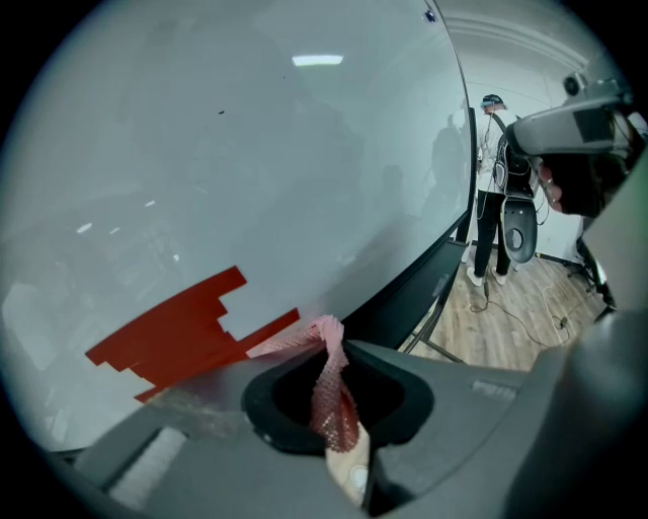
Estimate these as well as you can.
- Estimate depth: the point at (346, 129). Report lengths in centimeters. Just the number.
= 6.9
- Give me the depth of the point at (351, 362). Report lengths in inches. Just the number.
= 3.5
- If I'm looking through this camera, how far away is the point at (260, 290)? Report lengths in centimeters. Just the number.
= 7.5
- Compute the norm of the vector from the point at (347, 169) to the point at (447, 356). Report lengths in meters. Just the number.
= 1.079
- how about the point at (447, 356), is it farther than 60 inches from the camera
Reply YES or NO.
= NO
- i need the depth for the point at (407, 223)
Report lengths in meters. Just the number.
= 0.138
